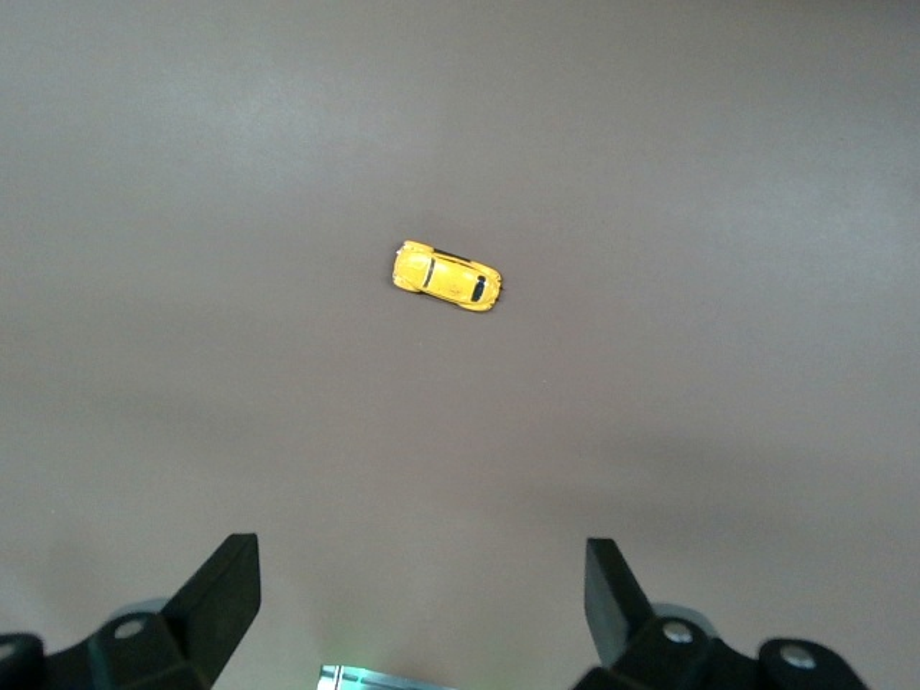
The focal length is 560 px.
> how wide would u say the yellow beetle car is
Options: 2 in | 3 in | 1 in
2 in
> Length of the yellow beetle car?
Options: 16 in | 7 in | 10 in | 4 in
4 in
